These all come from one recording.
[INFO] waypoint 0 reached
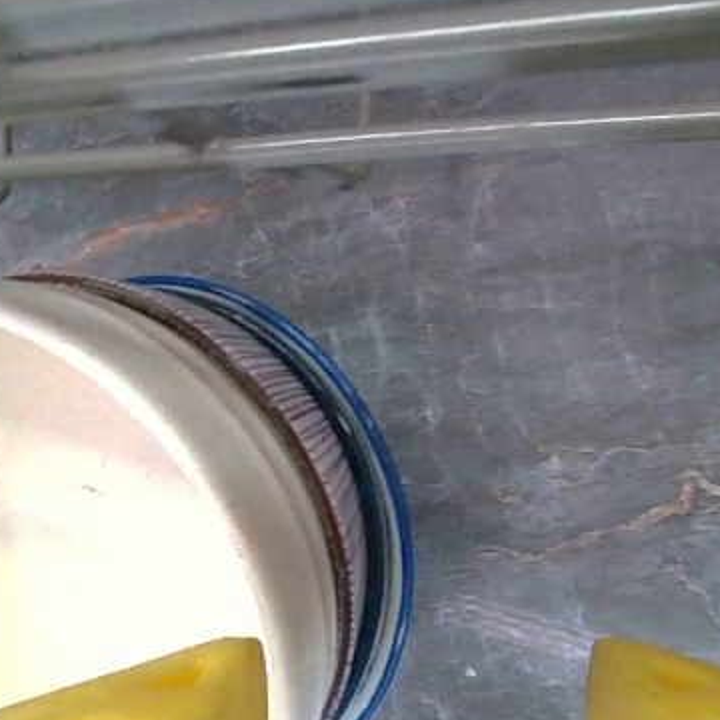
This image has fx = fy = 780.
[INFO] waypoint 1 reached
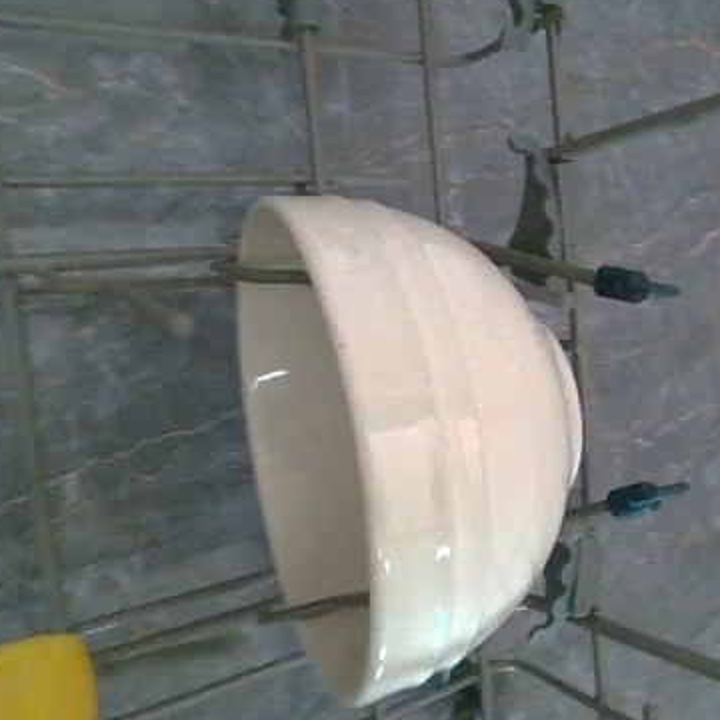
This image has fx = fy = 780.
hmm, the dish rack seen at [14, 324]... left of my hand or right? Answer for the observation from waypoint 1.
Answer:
Looks like left.
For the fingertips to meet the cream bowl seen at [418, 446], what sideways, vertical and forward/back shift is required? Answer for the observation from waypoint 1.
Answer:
That's 0.2 cm to the left, 0.3 cm up and 4.8 cm forward.
